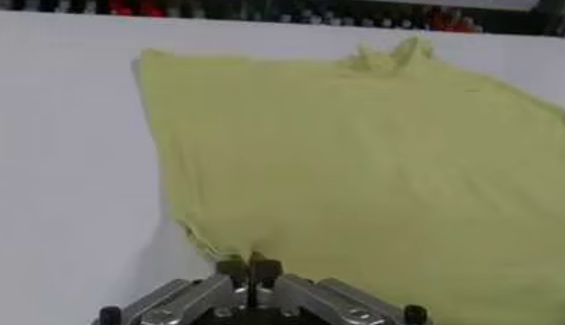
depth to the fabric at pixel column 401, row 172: 44.1cm.
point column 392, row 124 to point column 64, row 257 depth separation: 22.8cm.
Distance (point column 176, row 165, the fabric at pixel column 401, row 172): 20.6cm.
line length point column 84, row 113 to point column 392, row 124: 31.7cm.
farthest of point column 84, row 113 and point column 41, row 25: Point column 41, row 25.
